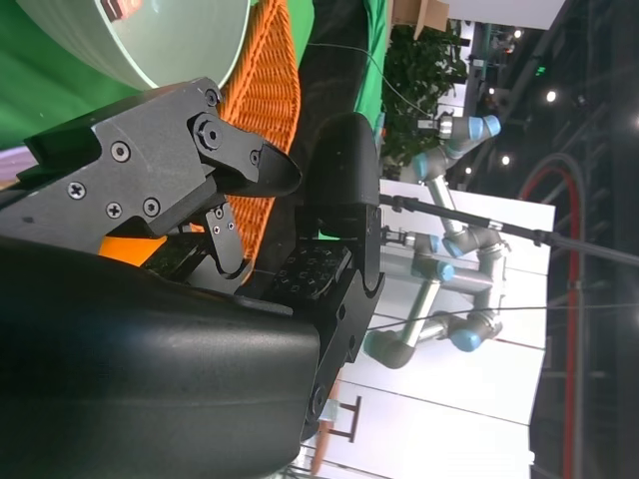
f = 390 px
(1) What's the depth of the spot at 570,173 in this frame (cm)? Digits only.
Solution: 405.6
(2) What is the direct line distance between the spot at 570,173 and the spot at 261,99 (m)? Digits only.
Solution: 4.458
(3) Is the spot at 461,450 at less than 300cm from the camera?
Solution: yep
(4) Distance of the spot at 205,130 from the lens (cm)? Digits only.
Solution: 11.6
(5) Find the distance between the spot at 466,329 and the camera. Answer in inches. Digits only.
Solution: 61.5
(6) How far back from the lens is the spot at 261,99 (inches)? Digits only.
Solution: 20.8
